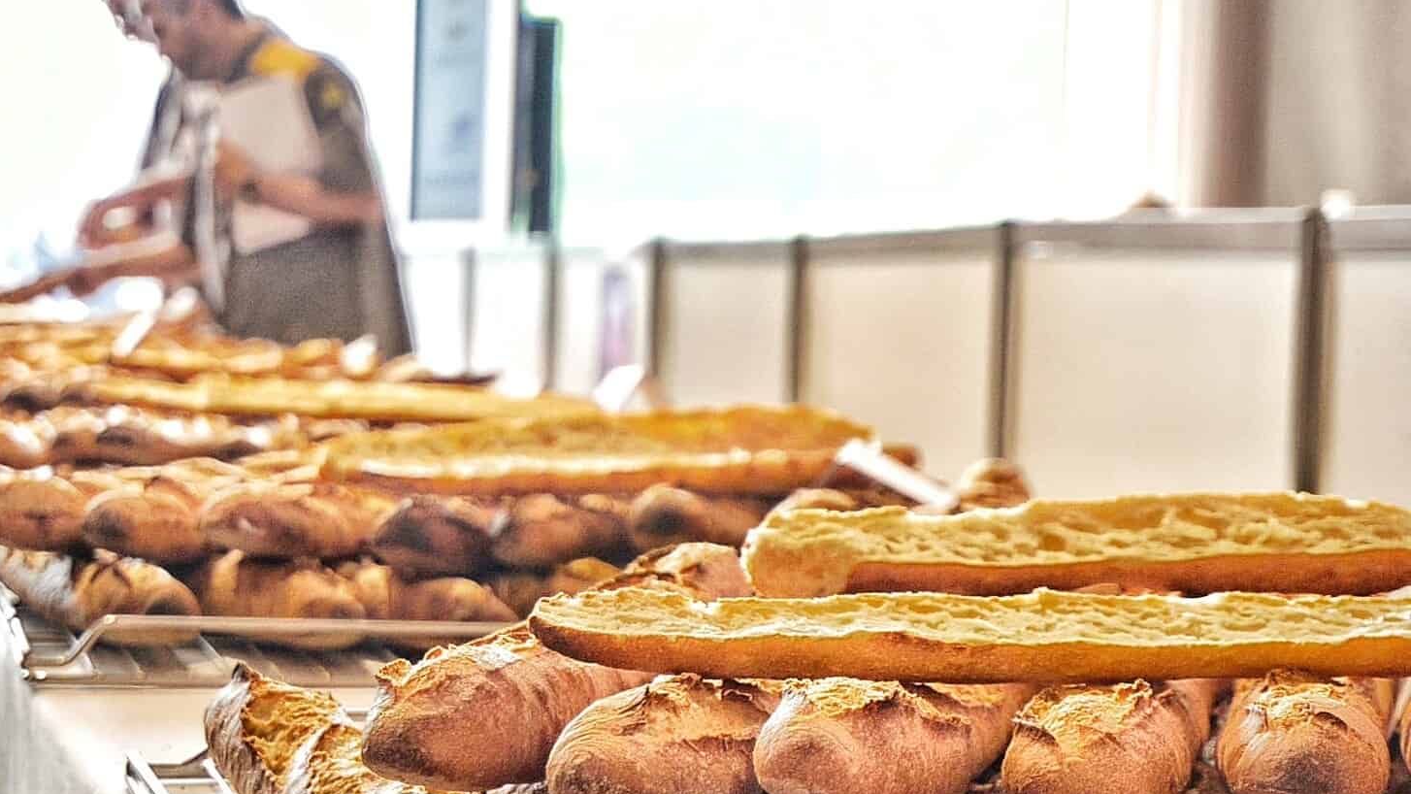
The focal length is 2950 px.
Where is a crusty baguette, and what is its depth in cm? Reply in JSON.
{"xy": [606, 453], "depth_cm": 254.8}
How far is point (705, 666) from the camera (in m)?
1.55
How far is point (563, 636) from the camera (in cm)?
154.6
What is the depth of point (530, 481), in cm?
234.0
